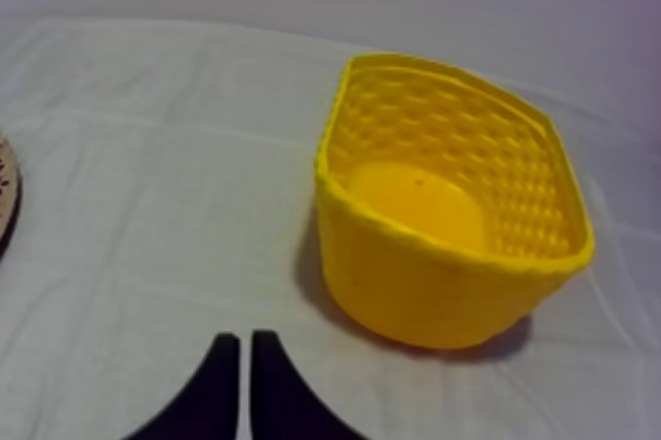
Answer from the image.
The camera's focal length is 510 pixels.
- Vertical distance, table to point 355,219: 9.5 cm
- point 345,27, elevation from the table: 2.7 cm
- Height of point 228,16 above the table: 1.5 cm
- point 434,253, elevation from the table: 9.8 cm
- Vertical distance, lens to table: 26.3 cm
